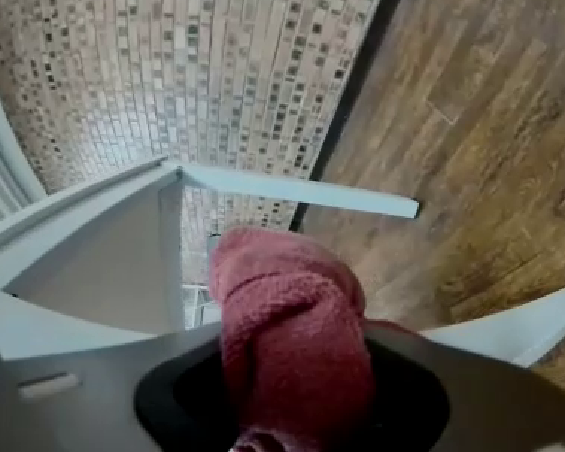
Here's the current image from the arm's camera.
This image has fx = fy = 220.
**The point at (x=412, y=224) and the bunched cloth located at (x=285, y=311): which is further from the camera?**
The point at (x=412, y=224)

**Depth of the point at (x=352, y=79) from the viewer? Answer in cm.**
98.9 centimeters

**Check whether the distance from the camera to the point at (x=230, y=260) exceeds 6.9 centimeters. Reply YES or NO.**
YES

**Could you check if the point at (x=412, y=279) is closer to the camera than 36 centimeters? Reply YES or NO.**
NO

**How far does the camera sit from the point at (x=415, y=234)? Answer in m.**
0.651 meters

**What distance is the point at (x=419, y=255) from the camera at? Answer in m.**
0.628 meters

